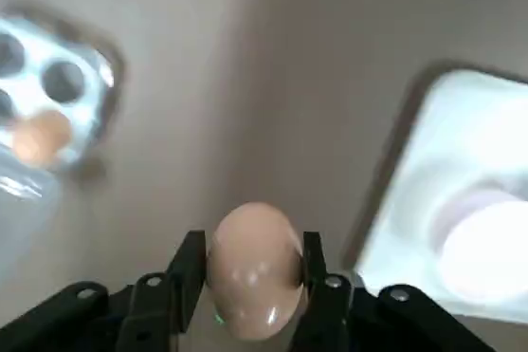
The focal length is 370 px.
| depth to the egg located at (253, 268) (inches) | 5.5 |
